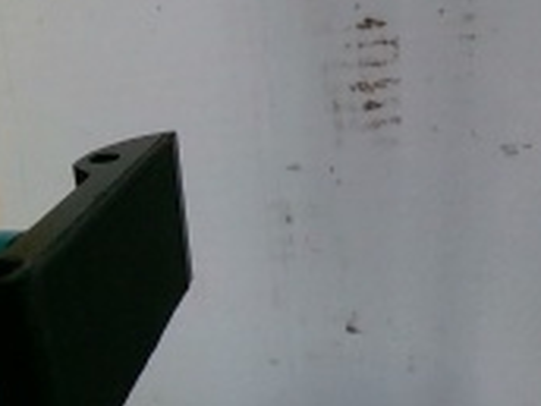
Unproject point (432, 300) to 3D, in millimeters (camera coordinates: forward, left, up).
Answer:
(393, -95, -57)

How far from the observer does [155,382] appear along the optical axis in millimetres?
482

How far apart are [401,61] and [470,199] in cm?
8.6

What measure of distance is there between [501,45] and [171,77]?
0.647 ft

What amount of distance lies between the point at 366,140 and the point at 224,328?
6.11 inches

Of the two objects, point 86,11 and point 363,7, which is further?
point 86,11

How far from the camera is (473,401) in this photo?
1.308ft

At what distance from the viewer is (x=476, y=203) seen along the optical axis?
1.215 ft

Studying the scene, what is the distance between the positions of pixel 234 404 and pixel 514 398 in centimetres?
18.0

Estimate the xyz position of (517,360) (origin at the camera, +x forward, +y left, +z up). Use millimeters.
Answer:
(382, -142, -91)

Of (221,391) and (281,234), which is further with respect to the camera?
(221,391)

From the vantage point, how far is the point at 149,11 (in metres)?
0.420

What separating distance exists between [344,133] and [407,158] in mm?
39

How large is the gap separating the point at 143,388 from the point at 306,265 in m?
0.150

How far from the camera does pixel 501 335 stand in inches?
15.05

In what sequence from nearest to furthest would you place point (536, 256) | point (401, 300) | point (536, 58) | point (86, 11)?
point (536, 58)
point (536, 256)
point (401, 300)
point (86, 11)

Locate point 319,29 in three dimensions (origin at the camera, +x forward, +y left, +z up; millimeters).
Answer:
(382, -28, 98)

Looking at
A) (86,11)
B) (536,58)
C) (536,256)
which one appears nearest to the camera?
(536,58)

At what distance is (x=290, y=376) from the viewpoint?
441mm

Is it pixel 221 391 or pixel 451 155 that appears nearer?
pixel 451 155

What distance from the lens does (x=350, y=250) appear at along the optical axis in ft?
1.331

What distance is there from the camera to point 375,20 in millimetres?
369

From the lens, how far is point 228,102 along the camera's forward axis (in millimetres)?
414
